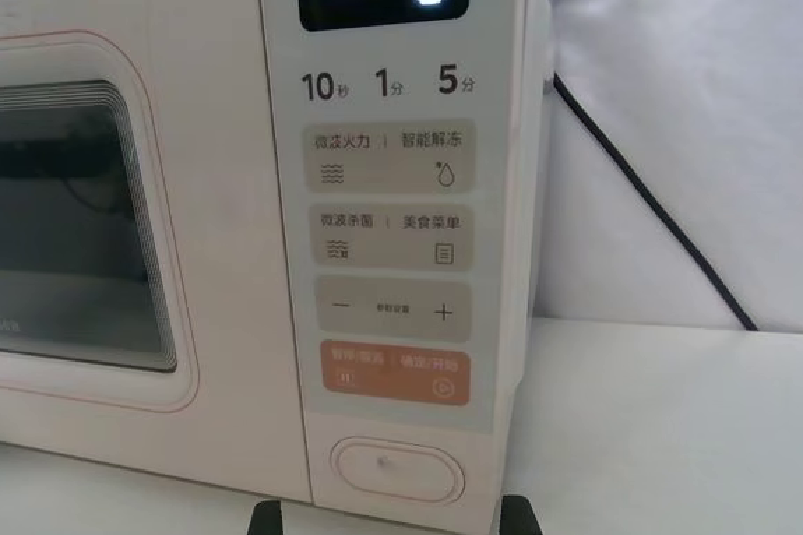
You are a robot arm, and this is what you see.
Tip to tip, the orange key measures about 0.057 metres.
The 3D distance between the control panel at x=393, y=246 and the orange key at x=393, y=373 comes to 0.049 metres.
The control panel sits 0.187 metres from the camera.
